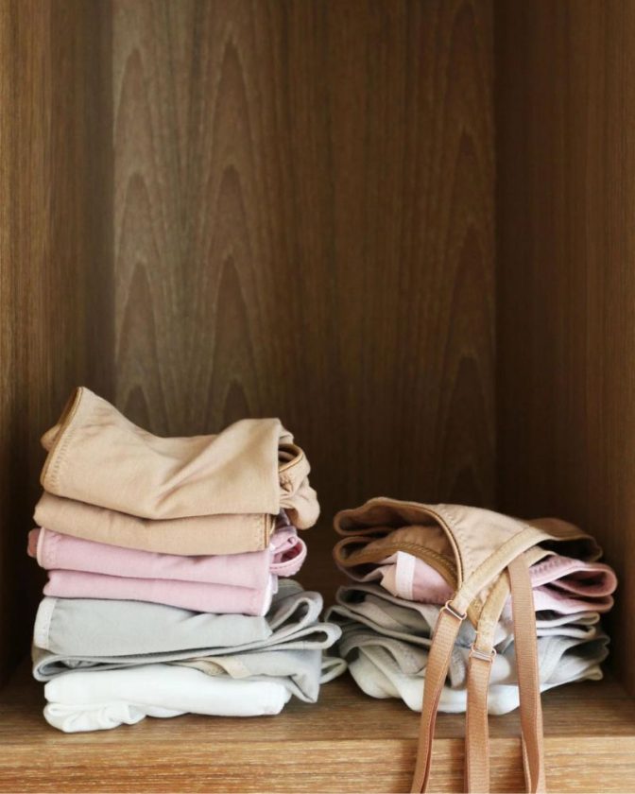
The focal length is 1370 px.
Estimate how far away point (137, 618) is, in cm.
85.4
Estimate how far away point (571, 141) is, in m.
1.015
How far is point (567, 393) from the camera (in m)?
1.035
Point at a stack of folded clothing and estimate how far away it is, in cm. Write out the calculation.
Position in the image: (173, 573)
Edge pixels: (85, 388), (215, 712)
Size in pixels = √((215 - 85)² + (712 - 388)²) = 349 px
Physical size ≈ 21.9 cm
Distance = focal length × physical size / size in pixels = 1370 × 21.9 / 349 = 86.0 cm
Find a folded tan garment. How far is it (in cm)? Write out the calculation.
Position in the image: (175, 467)
Edge pixels: (42, 444), (309, 486)
Size in pixels = √((309 - 42)² + (486 - 444)²) = 270 px
Physical size ≈ 17.0 cm
Distance = focal length × physical size / size in pixels = 1370 × 17.0 / 270 = 86.3 cm
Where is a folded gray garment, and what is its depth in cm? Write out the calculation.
Position in the image: (168, 630)
Edge pixels: (35, 639), (338, 628)
Size in pixels = √((338 - 35)² + (639 - 628)²) = 303 px
Physical size ≈ 19.0 cm
Distance = focal length × physical size / size in pixels = 1370 × 19.0 / 303 = 85.9 cm
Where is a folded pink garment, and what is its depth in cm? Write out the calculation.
Position in the image: (170, 563)
Edge pixels: (28, 552), (300, 563)
Size in pixels = √((300 - 28)² + (563 - 552)²) = 272 px
Physical size ≈ 17.1 cm
Distance = focal length × physical size / size in pixels = 1370 × 17.1 / 272 = 86.1 cm
